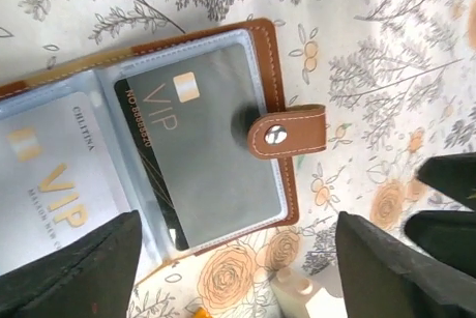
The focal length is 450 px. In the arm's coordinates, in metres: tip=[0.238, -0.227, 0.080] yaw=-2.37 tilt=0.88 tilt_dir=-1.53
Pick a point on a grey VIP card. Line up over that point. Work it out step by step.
Grey VIP card: at (195, 97)
Spot straight below the gripper: (162, 185)
Gap right in the image ~ 0.012 m
Gap up in the image ~ 0.038 m
Image right, in the arm's axes = (cos(yaw), sin(yaw)) = (cos(-2.37), sin(-2.37)) = (-0.717, -0.697)
Image up, in the arm's axes = (-sin(yaw), cos(yaw)) = (0.697, -0.717)
Move = gap right * image right + gap up * image up = 0.012 * (-0.717, -0.697) + 0.038 * (0.697, -0.717) = (0.018, -0.036) m
New position = tip + move = (0.238, -0.227) + (0.018, -0.036) = (0.256, -0.263) m
Length of the move = sqrt(0.018**2 + (-0.036)**2) = 0.040 m
Already lined up (within 0.02 m)? 0.040 >= 0.02, so no
